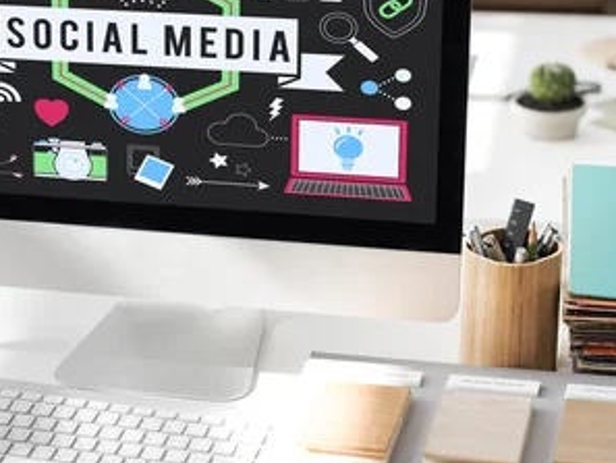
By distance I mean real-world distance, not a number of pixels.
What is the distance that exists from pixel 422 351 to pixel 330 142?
28cm

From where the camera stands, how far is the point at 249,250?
1367 millimetres

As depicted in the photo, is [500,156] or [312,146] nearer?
[312,146]

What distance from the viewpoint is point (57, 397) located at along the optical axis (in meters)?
1.37

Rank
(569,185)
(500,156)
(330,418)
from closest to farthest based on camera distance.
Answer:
(330,418)
(569,185)
(500,156)

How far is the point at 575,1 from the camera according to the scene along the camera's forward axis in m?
2.69

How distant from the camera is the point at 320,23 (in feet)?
4.26

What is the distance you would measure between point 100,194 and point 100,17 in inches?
6.5

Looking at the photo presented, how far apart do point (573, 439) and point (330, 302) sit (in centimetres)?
26

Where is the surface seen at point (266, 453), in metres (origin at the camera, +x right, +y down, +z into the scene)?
(-0.04, 0.19, 1.28)

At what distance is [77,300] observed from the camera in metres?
1.60

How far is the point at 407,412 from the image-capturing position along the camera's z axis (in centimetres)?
129

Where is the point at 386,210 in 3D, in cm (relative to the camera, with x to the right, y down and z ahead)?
(7, -2, 133)

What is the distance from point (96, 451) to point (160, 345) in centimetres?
20

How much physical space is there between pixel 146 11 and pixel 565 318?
18.5 inches

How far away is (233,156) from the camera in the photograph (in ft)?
4.42

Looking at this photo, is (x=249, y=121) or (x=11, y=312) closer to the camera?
(x=249, y=121)

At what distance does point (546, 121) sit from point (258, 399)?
764 mm

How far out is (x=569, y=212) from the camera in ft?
4.93

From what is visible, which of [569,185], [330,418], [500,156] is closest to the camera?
[330,418]

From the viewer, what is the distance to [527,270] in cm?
136

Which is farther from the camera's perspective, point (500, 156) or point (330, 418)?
point (500, 156)

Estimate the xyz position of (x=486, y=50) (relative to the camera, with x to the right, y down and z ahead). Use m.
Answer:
(0.29, -0.29, 2.36)
